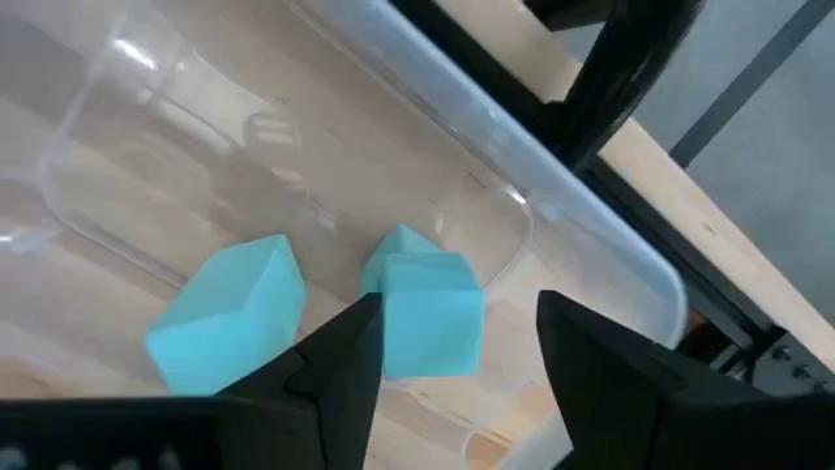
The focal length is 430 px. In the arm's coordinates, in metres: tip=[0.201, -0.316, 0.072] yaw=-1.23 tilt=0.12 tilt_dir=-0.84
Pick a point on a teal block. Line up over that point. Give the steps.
Teal block: pixel (405, 240)
Where the gripper would land: (454, 280)
Offset right in the image ≈ -0.012 m
Offset up in the image ≈ -0.003 m
Image right, in the arm's axes = (cos(yaw), sin(yaw)) = (cos(-1.23), sin(-1.23)) = (0.334, -0.942)
Image up, in the arm's axes = (-sin(yaw), cos(yaw)) = (0.942, 0.334)
Move = offset right × image right + offset up × image up = -0.012 × (0.334, -0.942) + (-0.003) × (0.942, 0.334) = (-0.007, 0.010) m
Goal = tip + move = (0.201, -0.316) + (-0.007, 0.010) = (0.194, -0.306) m
Length of the move = √((-0.007)² + 0.010²) = 0.012 m
Lined up to begin with (within 0.02 m)? 0.012 < 0.02, so yes
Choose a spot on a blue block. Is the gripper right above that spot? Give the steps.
Blue block: pixel (225, 328)
Where the gripper would land: (454, 280)
Offset right in the image ≈ -0.066 m
Offset up in the image ≈ -0.010 m
Image right, in the arm's axes = (cos(yaw), sin(yaw)) = (cos(-1.23), sin(-1.23)) = (0.334, -0.942)
Image up, in the arm's axes = (-sin(yaw), cos(yaw)) = (0.942, 0.334)
Move = offset right × image right + offset up × image up = -0.066 × (0.334, -0.942) + (-0.010) × (0.942, 0.334) = (-0.031, 0.059) m
Goal = tip + move = (0.201, -0.316) + (-0.031, 0.059) = (0.170, -0.257) m
Length of the move = √((-0.031)² + 0.059²) = 0.067 m
Lined up (within 0.02 m)? 0.067 ≥ 0.02, so no
